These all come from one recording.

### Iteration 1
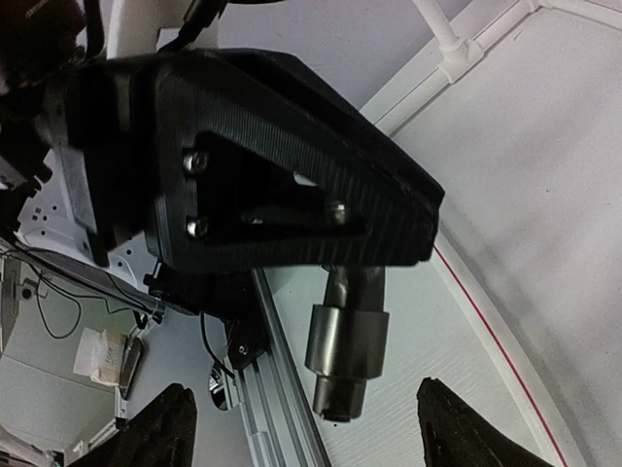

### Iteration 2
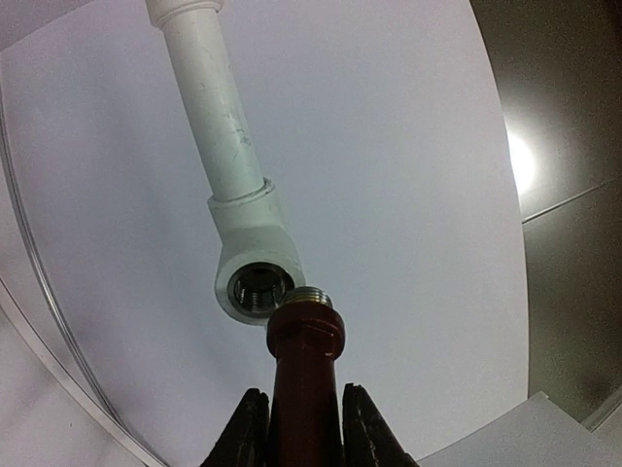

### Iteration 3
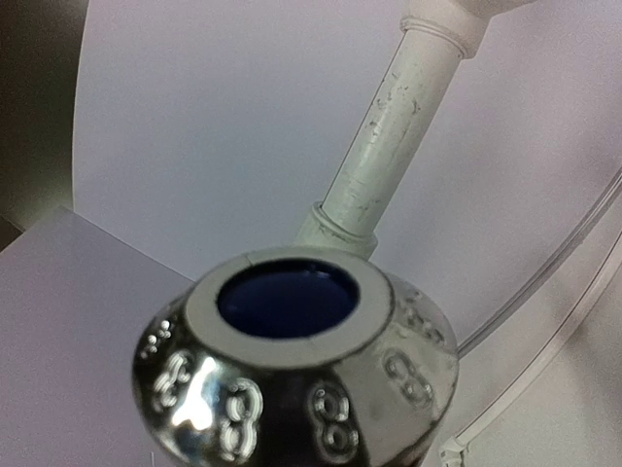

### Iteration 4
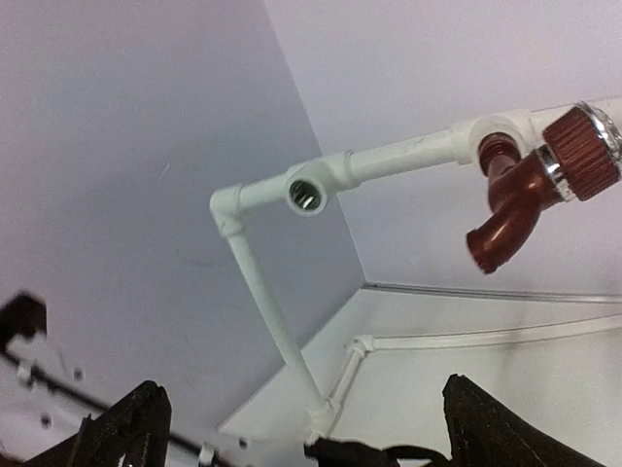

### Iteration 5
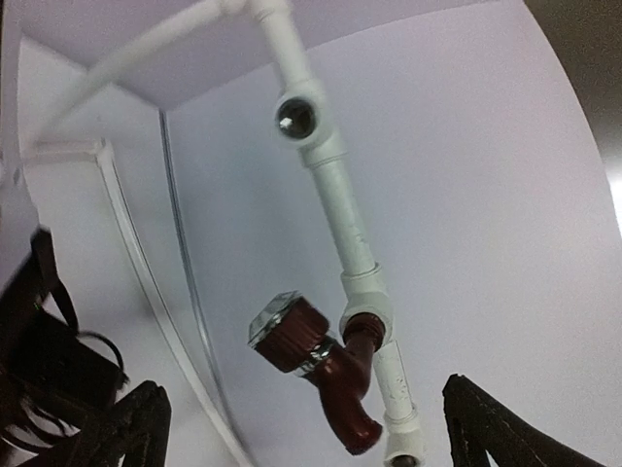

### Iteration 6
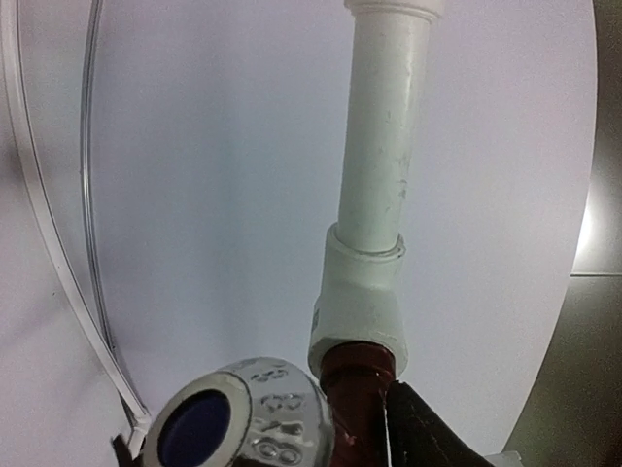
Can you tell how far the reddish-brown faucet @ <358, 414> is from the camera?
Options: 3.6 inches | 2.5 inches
3.6 inches
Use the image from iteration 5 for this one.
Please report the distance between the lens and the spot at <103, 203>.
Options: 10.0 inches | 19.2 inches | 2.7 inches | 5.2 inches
19.2 inches
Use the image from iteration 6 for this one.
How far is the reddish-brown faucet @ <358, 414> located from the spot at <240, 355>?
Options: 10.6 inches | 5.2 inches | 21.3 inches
21.3 inches
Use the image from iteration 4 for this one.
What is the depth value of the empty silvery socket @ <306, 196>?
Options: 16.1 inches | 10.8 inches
10.8 inches
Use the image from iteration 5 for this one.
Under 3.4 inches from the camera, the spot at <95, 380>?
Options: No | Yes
No
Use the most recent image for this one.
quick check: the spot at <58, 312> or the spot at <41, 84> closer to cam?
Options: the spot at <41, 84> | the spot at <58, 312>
the spot at <41, 84>
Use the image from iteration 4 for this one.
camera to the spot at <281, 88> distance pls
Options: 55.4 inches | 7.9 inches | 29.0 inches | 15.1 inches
29.0 inches
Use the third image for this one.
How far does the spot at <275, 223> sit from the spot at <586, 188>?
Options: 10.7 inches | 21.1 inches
21.1 inches
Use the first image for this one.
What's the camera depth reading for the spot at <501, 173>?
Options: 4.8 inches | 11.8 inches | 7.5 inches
11.8 inches
